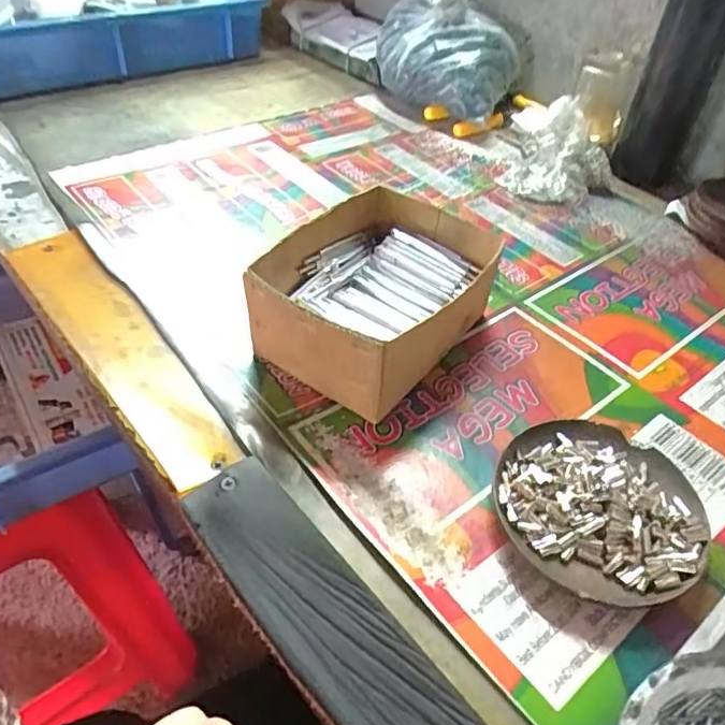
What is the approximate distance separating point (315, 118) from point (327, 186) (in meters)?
0.140

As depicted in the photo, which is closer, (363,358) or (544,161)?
(363,358)

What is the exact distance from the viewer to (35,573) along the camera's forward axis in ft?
3.097

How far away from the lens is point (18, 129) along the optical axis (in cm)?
64.1

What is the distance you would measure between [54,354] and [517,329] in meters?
0.483

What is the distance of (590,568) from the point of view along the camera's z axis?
0.307 m

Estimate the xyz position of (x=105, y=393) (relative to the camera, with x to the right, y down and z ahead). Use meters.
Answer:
(-0.164, 0.020, 0.385)

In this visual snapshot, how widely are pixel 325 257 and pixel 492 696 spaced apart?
299 millimetres

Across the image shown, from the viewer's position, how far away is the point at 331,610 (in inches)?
11.42

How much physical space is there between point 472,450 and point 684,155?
18.16 inches

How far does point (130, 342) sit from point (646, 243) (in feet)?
1.497

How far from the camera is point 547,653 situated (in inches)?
11.23

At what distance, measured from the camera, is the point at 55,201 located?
55.1cm

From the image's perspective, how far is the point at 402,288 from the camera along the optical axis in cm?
43.5

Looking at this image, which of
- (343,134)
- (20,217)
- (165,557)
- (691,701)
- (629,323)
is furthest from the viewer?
(165,557)

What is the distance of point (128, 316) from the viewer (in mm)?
442

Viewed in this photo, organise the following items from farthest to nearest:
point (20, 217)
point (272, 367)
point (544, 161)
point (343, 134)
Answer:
point (343, 134) → point (544, 161) → point (20, 217) → point (272, 367)

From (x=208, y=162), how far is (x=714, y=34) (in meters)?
0.496

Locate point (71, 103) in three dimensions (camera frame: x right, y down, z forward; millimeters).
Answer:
(-337, -299, 702)

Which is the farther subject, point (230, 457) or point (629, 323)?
point (629, 323)

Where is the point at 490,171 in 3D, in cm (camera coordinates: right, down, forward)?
(13.4, -20.1, 63.0)

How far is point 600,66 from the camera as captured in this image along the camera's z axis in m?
0.626

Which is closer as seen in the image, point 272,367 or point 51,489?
point 272,367
